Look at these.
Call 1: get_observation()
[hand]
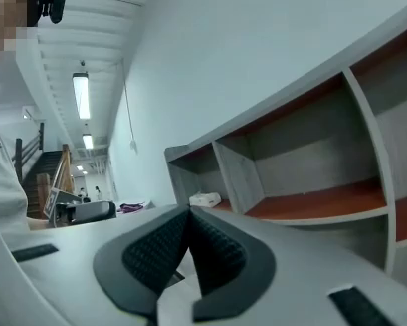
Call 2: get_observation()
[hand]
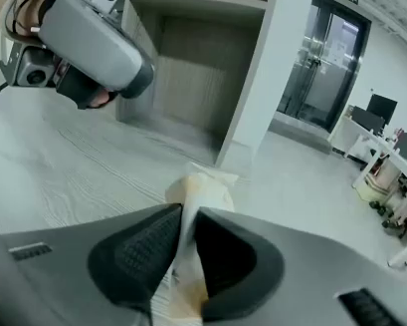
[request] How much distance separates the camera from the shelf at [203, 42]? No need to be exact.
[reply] 27 centimetres
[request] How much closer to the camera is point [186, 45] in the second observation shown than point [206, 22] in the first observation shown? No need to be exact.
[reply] 15 centimetres
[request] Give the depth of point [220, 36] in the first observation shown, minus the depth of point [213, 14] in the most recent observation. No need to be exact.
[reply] 23 centimetres
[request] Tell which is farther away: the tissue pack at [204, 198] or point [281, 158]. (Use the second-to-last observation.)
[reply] the tissue pack at [204, 198]
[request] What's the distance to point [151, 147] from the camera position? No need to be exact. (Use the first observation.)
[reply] 113 centimetres
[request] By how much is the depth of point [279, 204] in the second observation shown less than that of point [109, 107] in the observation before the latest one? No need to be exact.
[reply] 124 centimetres
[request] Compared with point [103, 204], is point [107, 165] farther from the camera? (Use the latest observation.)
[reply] yep
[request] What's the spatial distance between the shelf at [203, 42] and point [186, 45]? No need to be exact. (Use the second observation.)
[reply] 4 centimetres
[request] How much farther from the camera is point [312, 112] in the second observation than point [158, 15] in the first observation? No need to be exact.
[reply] 159 centimetres
